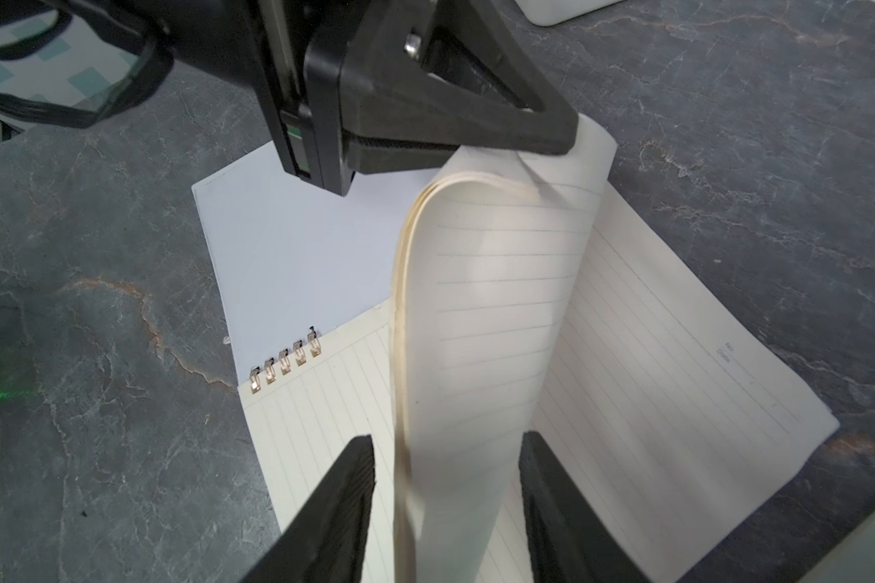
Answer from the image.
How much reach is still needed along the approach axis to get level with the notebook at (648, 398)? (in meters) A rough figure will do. 0.07 m
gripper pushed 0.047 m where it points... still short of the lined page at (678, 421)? Yes
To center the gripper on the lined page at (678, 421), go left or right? Right
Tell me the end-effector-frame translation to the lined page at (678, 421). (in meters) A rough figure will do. Right 0.12 m, down 0.06 m, forward 0.06 m
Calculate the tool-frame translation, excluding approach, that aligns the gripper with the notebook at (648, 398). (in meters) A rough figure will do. Right 0.11 m, down 0.05 m
